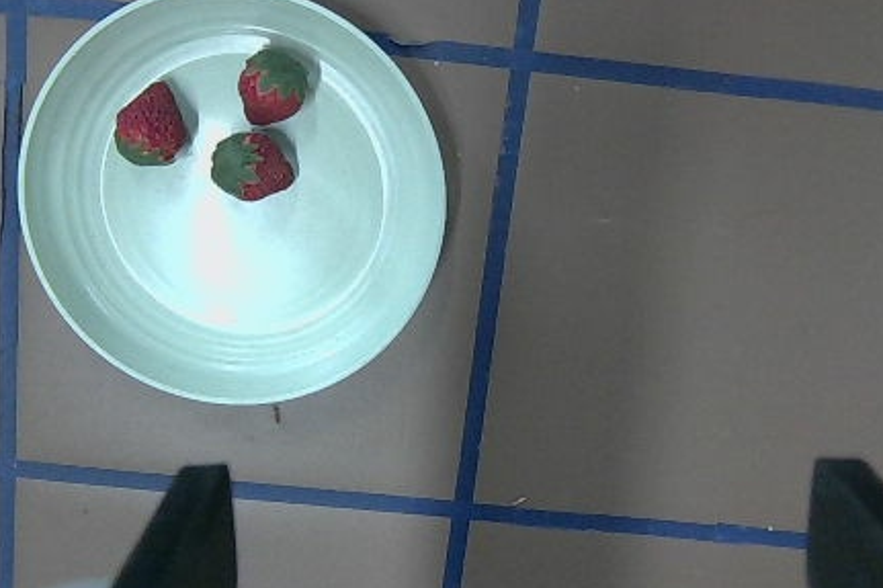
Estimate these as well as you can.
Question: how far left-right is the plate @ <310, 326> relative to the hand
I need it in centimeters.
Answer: Maybe 8.9 centimeters to the left.

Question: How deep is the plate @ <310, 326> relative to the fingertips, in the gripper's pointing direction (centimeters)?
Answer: That'd be 30.9 centimeters.

